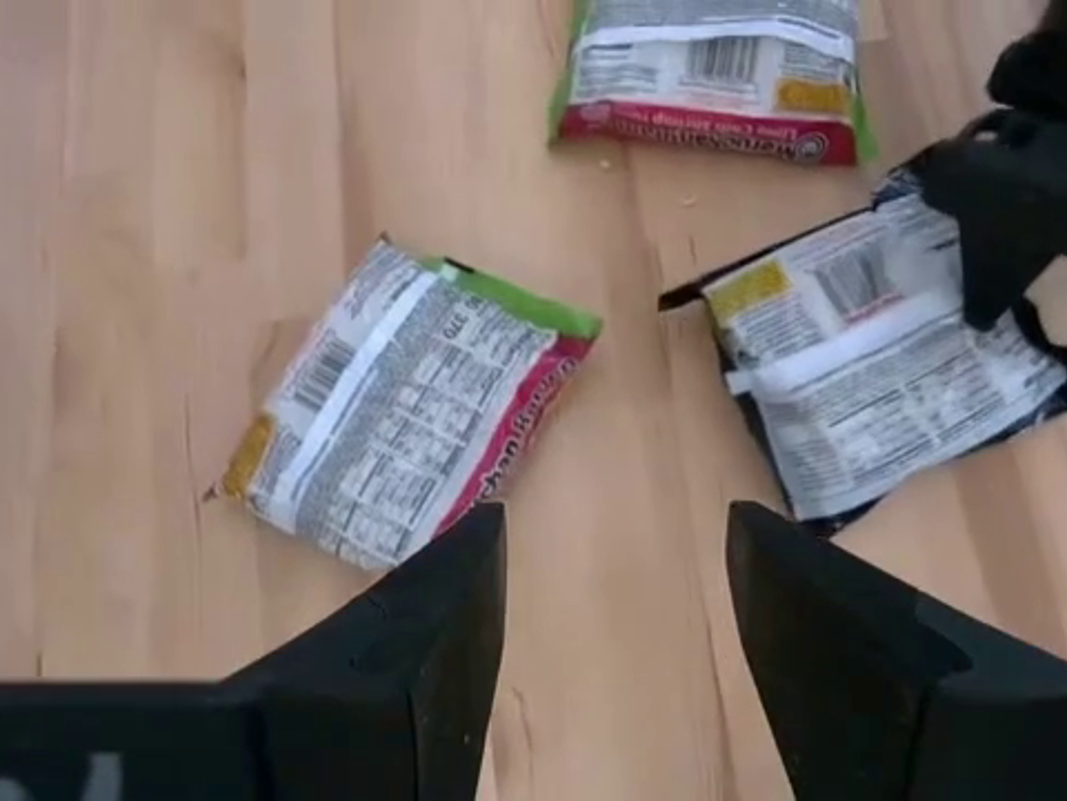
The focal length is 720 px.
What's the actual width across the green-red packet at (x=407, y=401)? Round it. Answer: Around 10 cm, I'd say.
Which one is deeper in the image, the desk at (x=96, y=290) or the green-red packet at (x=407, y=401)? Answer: My answer is the desk.
